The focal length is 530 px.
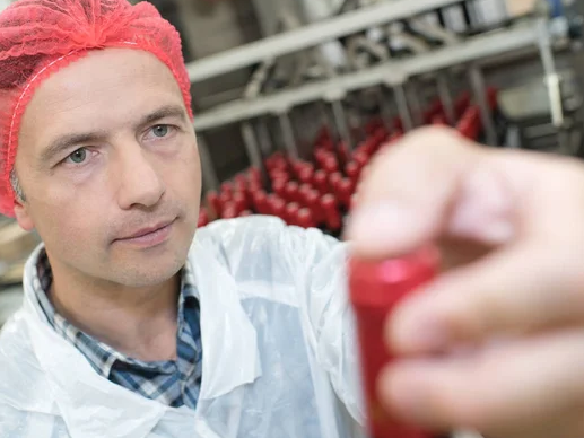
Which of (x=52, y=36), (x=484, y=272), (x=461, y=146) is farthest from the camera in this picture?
(x=52, y=36)

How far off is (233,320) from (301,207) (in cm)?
107

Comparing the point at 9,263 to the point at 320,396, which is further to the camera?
the point at 9,263

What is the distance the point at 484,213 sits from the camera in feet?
1.41

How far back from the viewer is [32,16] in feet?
3.29

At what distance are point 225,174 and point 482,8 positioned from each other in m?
2.34

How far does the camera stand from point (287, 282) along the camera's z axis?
1216mm

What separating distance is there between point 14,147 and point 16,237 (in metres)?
3.20

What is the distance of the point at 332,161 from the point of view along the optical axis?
2.34 meters

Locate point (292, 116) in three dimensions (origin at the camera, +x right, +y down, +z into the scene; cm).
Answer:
(0, -62, 325)

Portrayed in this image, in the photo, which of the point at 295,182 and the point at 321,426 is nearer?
the point at 321,426

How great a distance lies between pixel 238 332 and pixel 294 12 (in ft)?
14.7

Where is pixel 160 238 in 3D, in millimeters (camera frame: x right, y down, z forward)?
(-245, 37, 990)

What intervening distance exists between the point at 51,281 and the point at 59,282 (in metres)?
0.09

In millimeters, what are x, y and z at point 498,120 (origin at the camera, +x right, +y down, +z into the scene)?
(1060, -507, 2771)

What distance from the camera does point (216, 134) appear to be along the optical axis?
433 cm

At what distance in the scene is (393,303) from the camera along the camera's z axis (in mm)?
300

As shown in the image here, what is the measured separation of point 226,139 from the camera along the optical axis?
174 inches

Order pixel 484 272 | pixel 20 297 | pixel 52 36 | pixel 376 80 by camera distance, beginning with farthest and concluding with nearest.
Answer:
pixel 20 297 > pixel 376 80 > pixel 52 36 > pixel 484 272

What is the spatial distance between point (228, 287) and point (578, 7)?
2.09 meters

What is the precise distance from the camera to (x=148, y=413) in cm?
97

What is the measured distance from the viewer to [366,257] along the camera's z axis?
0.33 m

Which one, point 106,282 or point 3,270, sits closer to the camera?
point 106,282
